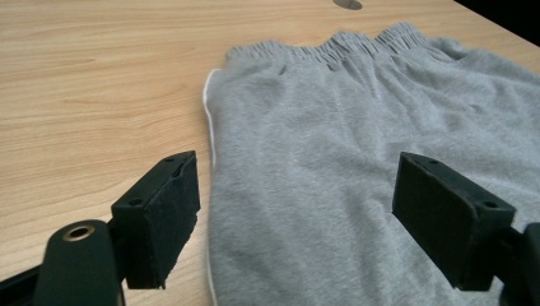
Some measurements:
Measured from the camera, the farther of the shorts at (319, 147) and the spot at (492, 262) is the shorts at (319, 147).
Depth-wise, of the spot at (13, 263) and the spot at (475, 102), the nearer is the spot at (13, 263).
When the spot at (363, 247) and the spot at (147, 50) are compared by distance to the camera, the closer is the spot at (363, 247).
